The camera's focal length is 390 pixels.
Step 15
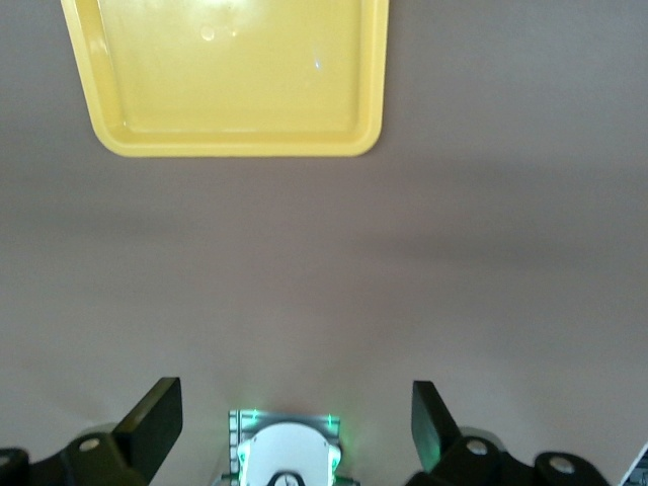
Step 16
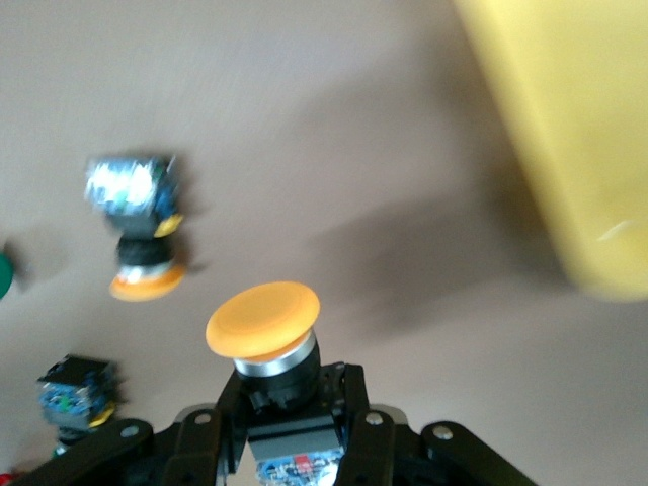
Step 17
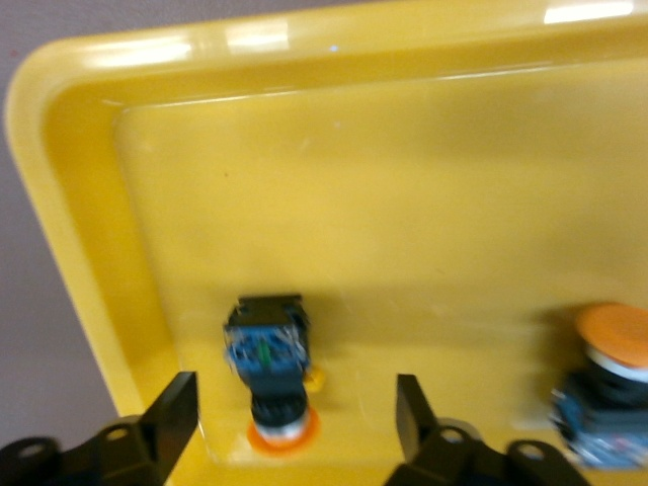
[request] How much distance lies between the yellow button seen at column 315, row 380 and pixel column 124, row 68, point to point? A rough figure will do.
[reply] ~17cm.
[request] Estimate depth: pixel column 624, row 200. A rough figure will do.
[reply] ~17cm.
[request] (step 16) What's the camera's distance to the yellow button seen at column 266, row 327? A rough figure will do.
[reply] ~13cm.
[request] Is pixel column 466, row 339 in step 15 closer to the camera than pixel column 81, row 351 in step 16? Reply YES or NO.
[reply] NO.
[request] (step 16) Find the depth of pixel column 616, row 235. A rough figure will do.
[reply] ~20cm.
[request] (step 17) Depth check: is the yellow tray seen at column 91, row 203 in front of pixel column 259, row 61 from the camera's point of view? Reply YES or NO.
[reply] NO.
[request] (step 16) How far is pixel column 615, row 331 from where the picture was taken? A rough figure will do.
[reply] ~24cm.
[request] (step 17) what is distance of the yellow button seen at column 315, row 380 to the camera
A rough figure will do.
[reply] ~21cm.
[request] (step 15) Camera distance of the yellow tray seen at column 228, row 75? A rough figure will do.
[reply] ~45cm.
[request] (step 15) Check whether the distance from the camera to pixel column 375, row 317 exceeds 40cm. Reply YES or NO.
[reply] YES.
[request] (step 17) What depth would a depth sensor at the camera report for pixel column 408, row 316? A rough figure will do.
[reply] ~20cm.
